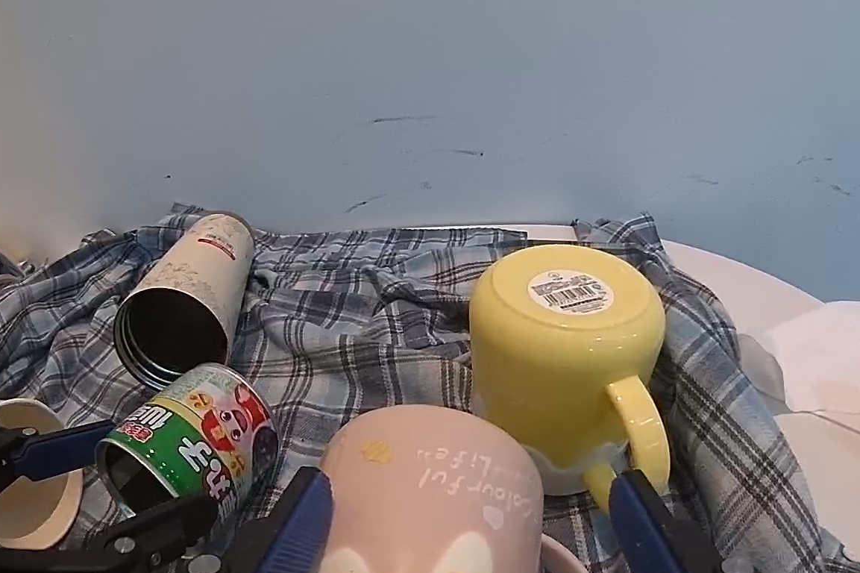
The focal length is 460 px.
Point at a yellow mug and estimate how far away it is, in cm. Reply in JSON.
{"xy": [569, 328], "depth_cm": 16.0}
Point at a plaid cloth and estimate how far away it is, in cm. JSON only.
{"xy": [349, 321], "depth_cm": 30.3}
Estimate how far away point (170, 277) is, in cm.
23.0
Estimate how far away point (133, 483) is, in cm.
16.0
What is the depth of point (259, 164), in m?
0.394
